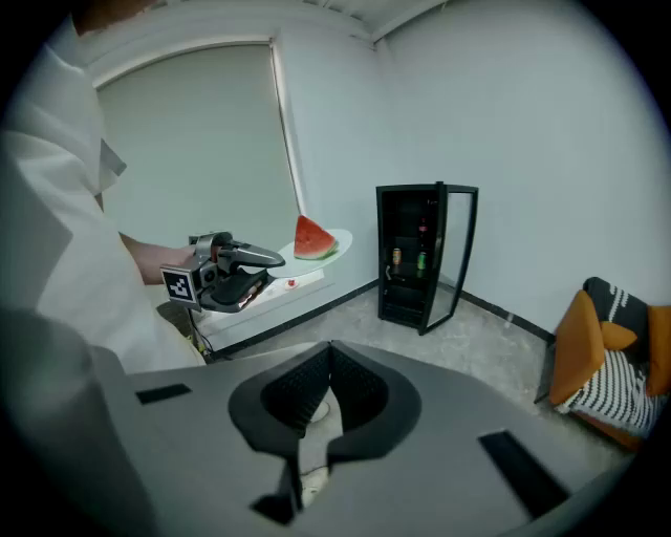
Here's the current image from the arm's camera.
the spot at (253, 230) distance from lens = 1.124 meters
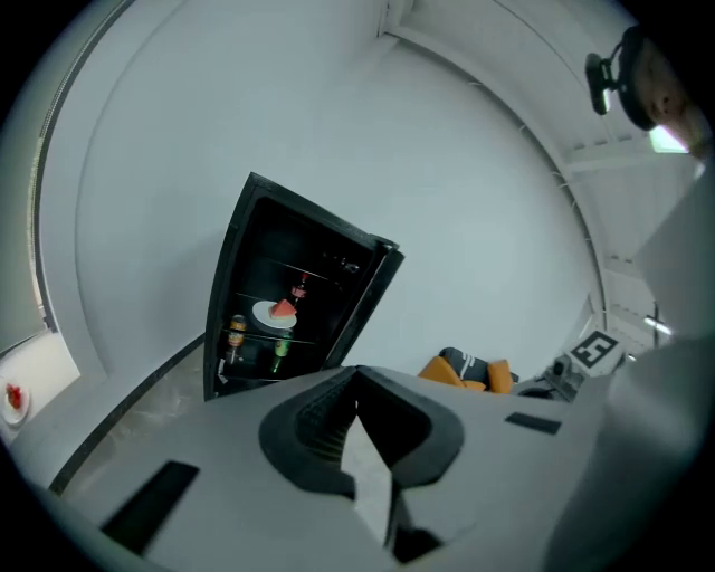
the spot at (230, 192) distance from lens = 0.633 meters
